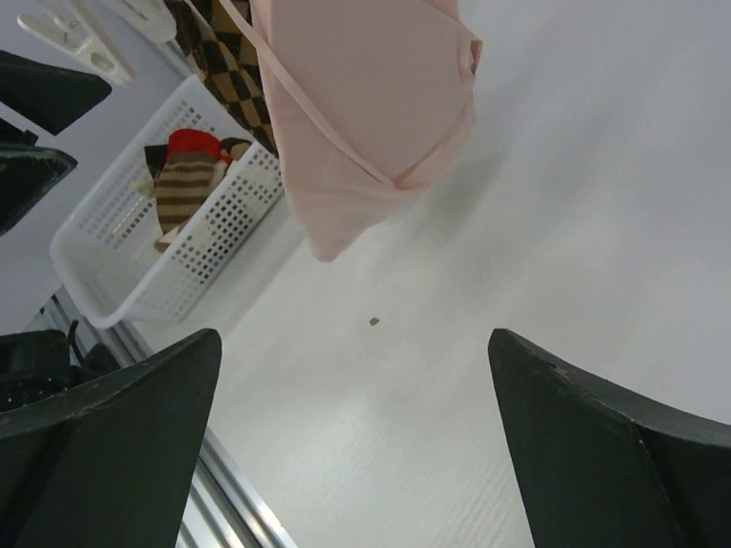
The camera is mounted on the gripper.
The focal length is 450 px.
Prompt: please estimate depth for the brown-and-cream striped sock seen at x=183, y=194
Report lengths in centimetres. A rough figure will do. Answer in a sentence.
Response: Looking through the camera, the brown-and-cream striped sock seen at x=183, y=194 is about 60 cm away.

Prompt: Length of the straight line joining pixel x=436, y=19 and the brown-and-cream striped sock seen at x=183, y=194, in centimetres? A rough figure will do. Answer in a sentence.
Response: distance from pixel x=436, y=19 to the brown-and-cream striped sock seen at x=183, y=194 is roughly 46 cm

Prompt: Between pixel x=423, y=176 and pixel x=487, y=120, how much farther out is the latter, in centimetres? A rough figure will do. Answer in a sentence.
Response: Measured from the camera, pixel x=487, y=120 sits behind pixel x=423, y=176 by 21 cm.

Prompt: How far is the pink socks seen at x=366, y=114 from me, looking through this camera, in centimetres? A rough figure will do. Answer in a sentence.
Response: From the viewpoint of this photo, the pink socks seen at x=366, y=114 is 26 cm away.

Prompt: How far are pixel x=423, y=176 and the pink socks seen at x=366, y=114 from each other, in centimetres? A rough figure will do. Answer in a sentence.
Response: The direct distance between pixel x=423, y=176 and the pink socks seen at x=366, y=114 works out to 7 cm.

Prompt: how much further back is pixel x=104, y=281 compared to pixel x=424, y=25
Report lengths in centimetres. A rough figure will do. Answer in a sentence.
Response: From the camera, pixel x=104, y=281 is more distant than pixel x=424, y=25 by 37 cm.

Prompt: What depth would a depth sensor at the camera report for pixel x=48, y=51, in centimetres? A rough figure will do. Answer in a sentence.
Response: Pixel x=48, y=51 is at a depth of 62 cm.

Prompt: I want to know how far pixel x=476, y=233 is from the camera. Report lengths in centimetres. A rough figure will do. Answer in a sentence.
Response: Measured from the camera, pixel x=476, y=233 is 46 cm away.

